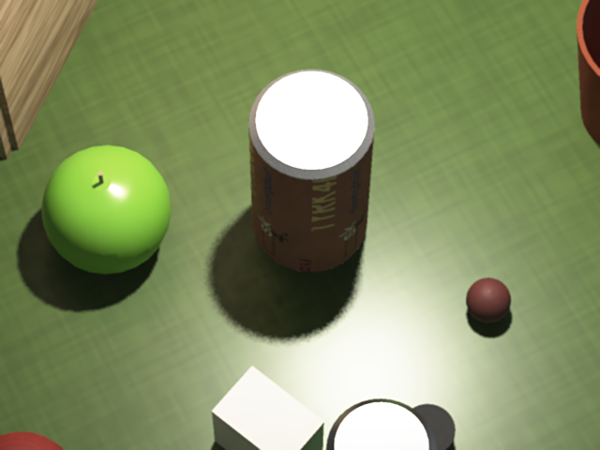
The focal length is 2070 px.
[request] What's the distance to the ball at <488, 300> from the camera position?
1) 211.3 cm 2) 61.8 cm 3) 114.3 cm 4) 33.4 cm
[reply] 3
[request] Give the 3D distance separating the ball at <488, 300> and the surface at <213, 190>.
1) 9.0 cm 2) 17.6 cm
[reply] 2
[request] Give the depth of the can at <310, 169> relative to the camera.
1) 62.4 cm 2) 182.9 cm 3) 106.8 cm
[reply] 3
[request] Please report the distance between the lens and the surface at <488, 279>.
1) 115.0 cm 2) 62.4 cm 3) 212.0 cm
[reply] 1
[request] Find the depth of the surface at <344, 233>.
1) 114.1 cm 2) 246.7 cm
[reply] 1
